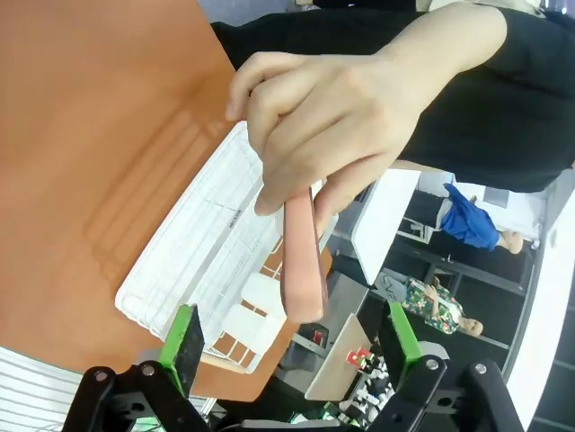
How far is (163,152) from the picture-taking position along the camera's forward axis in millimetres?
485

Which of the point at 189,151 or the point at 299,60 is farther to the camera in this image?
the point at 189,151

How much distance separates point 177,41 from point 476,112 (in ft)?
1.557

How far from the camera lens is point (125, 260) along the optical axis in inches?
18.82

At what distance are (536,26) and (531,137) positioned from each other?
0.173 m

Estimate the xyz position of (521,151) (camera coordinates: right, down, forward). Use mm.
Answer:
(373, -111, 416)

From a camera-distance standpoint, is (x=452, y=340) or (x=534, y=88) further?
(x=452, y=340)

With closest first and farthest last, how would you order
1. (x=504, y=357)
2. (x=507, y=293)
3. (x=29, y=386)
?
(x=29, y=386)
(x=504, y=357)
(x=507, y=293)

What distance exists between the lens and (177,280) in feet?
1.915

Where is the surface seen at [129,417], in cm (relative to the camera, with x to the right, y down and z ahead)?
(-6.3, 7.9, 10.4)

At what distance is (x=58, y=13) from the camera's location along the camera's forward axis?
0.270m

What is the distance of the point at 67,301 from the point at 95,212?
0.144 m

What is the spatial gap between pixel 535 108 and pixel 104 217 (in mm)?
659

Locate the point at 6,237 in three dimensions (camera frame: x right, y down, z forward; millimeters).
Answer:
(-357, 20, 304)

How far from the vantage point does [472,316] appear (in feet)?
12.677

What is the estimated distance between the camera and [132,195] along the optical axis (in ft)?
1.507

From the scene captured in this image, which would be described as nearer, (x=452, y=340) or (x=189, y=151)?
(x=189, y=151)

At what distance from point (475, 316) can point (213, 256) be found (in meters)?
4.397

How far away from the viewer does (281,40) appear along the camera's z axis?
549 mm

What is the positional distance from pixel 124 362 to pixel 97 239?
254 millimetres

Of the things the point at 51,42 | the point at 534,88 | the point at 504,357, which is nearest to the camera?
the point at 51,42

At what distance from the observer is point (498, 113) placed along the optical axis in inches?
15.85

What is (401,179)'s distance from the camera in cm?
156.6
